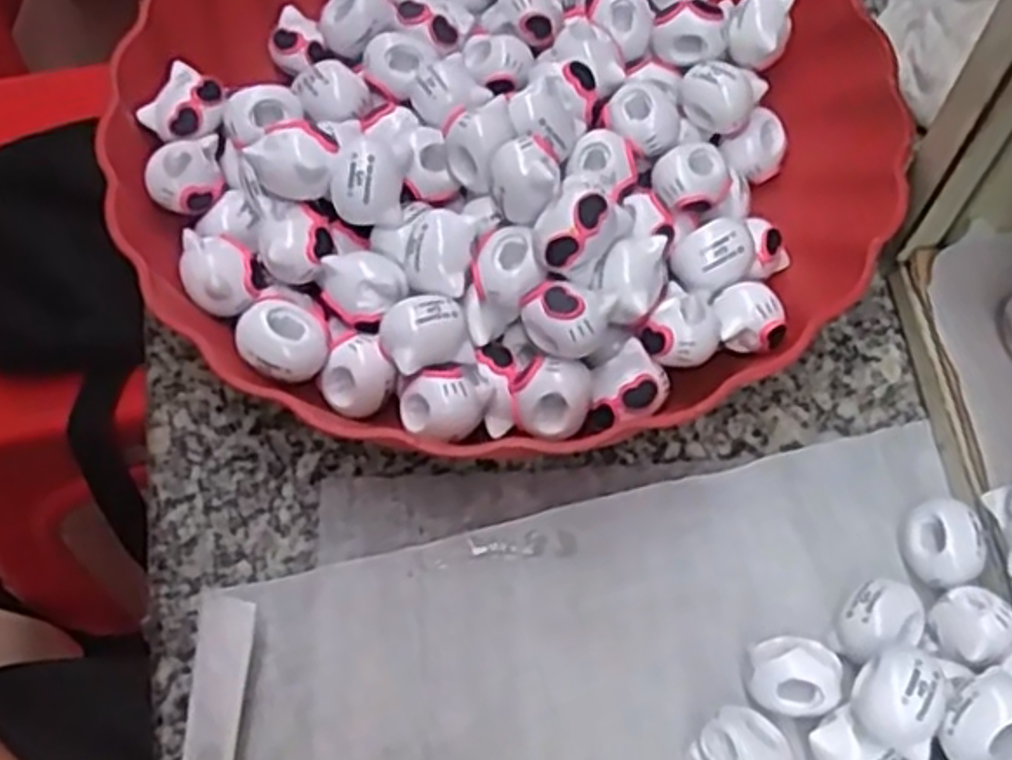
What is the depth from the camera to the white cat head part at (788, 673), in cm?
28.6
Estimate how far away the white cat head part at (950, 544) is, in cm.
30.3
